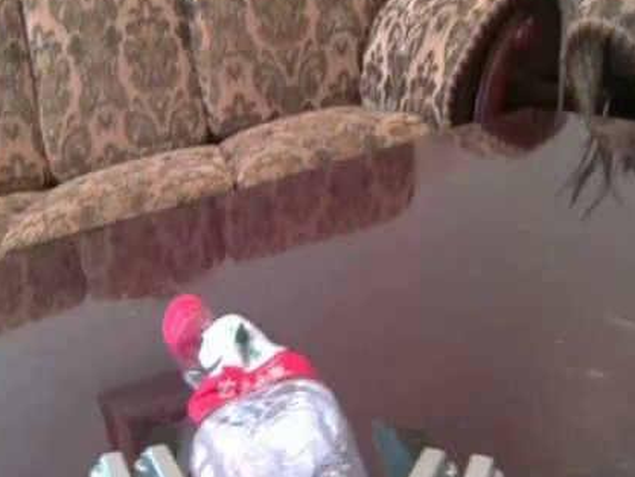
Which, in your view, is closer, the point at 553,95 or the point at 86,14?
the point at 553,95

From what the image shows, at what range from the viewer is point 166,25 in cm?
157.0

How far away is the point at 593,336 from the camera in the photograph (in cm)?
39.0

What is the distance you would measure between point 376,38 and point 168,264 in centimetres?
122.2

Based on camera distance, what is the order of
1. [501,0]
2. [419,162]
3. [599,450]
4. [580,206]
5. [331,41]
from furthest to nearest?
[331,41] → [501,0] → [419,162] → [580,206] → [599,450]

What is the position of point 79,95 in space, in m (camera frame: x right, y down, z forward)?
(-0.750, -0.341, 1.502)

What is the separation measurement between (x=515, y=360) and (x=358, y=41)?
4.666 ft

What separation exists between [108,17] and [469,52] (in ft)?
3.52

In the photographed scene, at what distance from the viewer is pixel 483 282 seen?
46.9cm

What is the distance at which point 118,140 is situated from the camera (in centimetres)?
152.5

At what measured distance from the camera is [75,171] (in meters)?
1.50

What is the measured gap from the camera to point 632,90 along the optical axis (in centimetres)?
115.2

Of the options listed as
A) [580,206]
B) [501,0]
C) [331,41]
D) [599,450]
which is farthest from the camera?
[331,41]

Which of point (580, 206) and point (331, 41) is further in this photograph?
point (331, 41)

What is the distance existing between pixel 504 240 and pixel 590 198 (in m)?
0.13

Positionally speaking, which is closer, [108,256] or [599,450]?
[599,450]

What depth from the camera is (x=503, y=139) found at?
0.82 metres

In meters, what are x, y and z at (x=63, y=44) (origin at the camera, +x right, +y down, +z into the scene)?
(-0.798, -0.457, 1.491)

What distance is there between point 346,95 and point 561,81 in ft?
2.06

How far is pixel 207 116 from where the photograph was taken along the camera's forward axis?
1.60m

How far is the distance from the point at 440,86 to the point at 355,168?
519mm

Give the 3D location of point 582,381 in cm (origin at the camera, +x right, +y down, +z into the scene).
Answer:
(17.5, 7.2, 34.9)

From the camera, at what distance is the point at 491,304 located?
1.439ft
